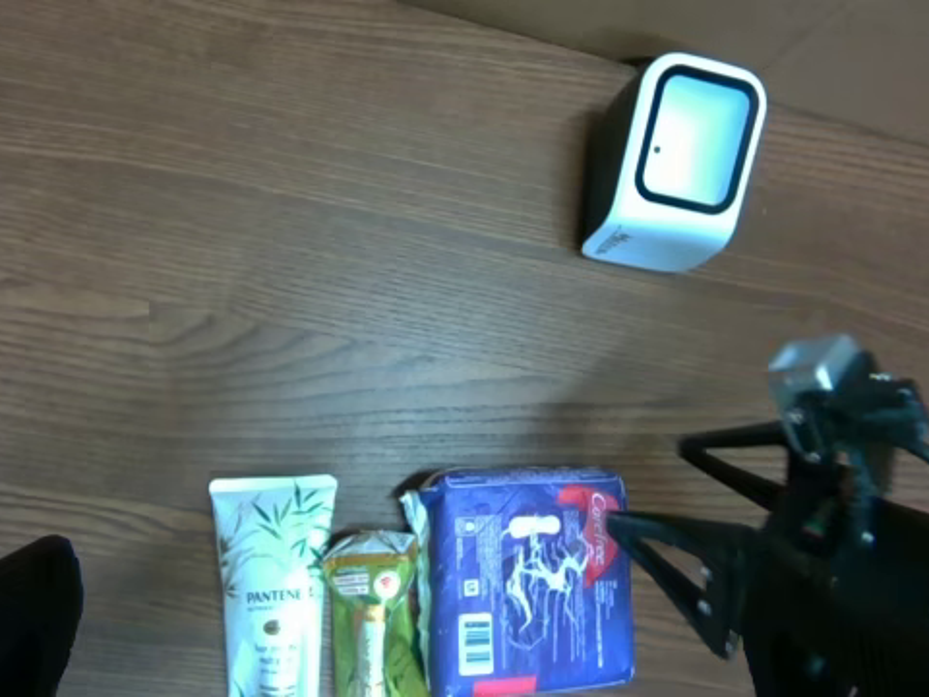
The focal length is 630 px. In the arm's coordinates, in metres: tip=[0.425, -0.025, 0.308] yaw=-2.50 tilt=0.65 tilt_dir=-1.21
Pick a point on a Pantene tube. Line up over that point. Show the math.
Pantene tube: at (273, 510)
Going straight down, the gripper lands at: (294, 480)
Offset right in the image: about -0.013 m
Offset up in the image: about -0.017 m
Image right, in the arm's axes = (cos(yaw), sin(yaw)) = (cos(-2.50), sin(-2.50)) = (-0.801, -0.598)
Image up, in the arm's axes = (-sin(yaw), cos(yaw)) = (0.598, -0.801)
Move = offset right * image right + offset up * image up = -0.013 * (-0.801, -0.598) + (-0.017) * (0.598, -0.801) = (0.000, 0.021) m
New position = tip + move = (0.425, -0.025) + (0.000, 0.021) = (0.425, -0.004) m
Distance to move = sqrt(0.000^2 + 0.021^2) = 0.021 m
Lined up before moving (within 0.02 m)? 0.021 >= 0.02, so no
